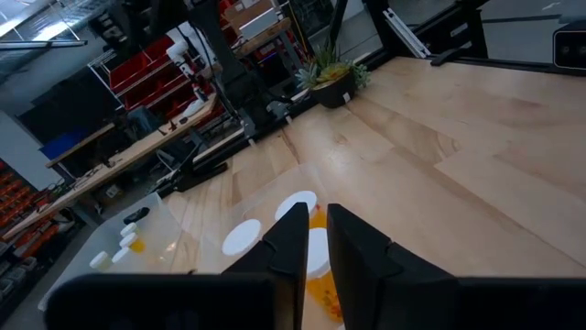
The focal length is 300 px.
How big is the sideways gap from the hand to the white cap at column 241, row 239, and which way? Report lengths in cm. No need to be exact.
For the white cap at column 241, row 239: 6 cm left.
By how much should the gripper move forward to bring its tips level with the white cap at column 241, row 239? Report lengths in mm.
Around 150 mm forward.
